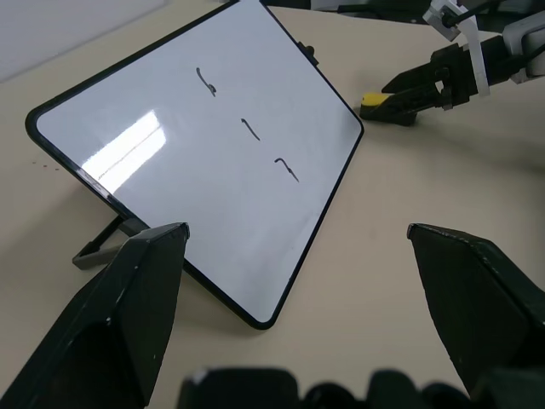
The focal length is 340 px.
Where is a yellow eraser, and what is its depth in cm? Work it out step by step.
Pixel: (371, 98)
Endpoints: (362, 99), (386, 99)
Apparent size = 386 - 362 = 24 px
Real size ~ 2.8 cm
Distance = focal length * real size / apparent size = 340 * 2.8 / 24 = 39.7 cm
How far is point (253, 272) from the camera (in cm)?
26.0
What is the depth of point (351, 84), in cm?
46.1
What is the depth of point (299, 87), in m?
0.362
